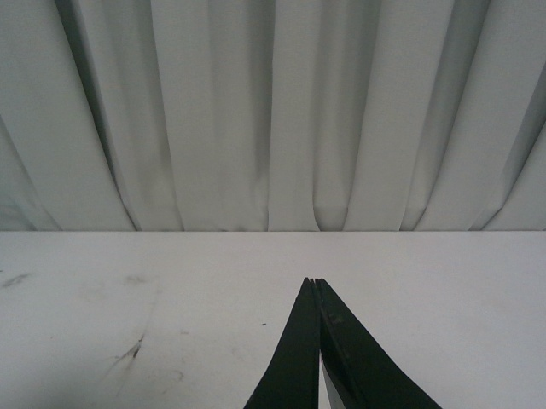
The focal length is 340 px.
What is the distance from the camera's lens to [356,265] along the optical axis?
51.2 cm

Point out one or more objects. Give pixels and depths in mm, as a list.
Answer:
- grey curtain (274, 110): 431 mm

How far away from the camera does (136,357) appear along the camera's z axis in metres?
0.380

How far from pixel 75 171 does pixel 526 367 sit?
63.2cm

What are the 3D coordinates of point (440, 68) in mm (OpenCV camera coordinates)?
(209, -175, 421)

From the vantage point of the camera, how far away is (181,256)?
0.534 meters

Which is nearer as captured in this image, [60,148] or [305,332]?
[305,332]

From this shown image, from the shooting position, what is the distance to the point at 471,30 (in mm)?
396

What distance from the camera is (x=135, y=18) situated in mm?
389

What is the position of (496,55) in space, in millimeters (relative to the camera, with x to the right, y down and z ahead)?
(259, -178, 390)

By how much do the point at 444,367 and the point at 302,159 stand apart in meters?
0.304

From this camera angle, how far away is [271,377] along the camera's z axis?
64 millimetres

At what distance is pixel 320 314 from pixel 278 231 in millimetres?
503

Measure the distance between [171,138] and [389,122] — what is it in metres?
0.290

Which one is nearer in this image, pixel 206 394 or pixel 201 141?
pixel 206 394

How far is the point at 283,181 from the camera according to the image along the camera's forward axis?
0.503 metres

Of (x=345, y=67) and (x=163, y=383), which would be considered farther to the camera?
(x=345, y=67)

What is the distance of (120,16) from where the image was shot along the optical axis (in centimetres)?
38.6
